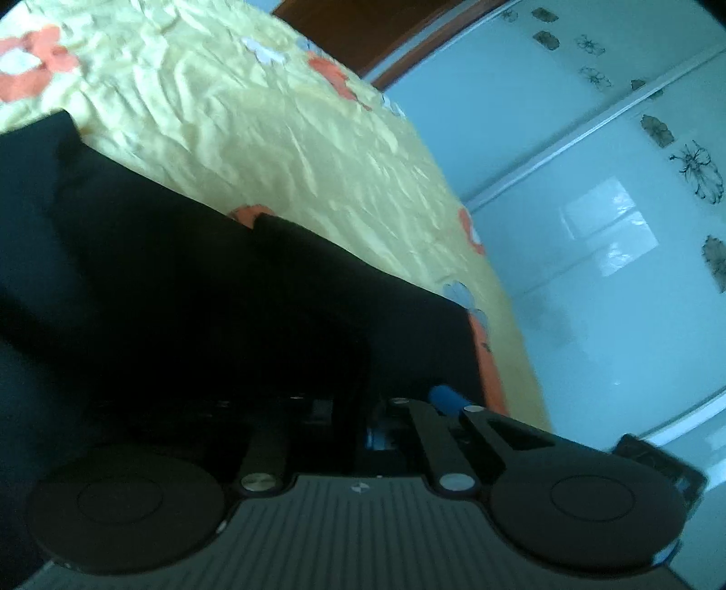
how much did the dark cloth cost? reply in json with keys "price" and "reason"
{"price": null, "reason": "can't tell what it cost from a photo"}
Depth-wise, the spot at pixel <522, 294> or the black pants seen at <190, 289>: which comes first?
That would be the black pants seen at <190, 289>.
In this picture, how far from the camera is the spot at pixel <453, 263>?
Maybe 38.8 cm.
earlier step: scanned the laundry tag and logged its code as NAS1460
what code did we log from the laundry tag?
the logged laundry tag code was NAS1460.
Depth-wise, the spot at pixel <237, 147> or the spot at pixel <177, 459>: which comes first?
The spot at pixel <177, 459> sits closer.
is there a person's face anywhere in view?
no, no face in view
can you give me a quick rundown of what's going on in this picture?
a dark gripper is at the bottom of the view, right up against some black fabric lying on a pale yellow surface with a flower print. off to the right there are shiny, pale bluish tiles with little plant-like designs, and something brown shows at the top.
